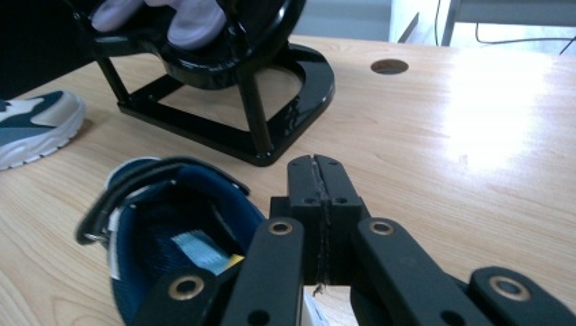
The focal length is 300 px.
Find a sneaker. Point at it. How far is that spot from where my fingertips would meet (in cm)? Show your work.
Where the fingertips would meet: pixel (310, 179), depth ≈ 11.2 cm
Sneaker: pixel (41, 120), depth ≈ 34.1 cm
Ahead = object depth − fingertip depth = 34.1 − 11.2 = 22.9 cm
Right of the fingertips ≈ -29.5 cm
Down from the fingertips ≈ -5.6 cm
Straight-line distance = √(ahead² + right² + down²) = √(22.9² + (-29.5)² + (-5.6)²) = 37.8 cm
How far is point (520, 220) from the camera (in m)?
0.21
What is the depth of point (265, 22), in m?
0.23
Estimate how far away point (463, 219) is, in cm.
21.5
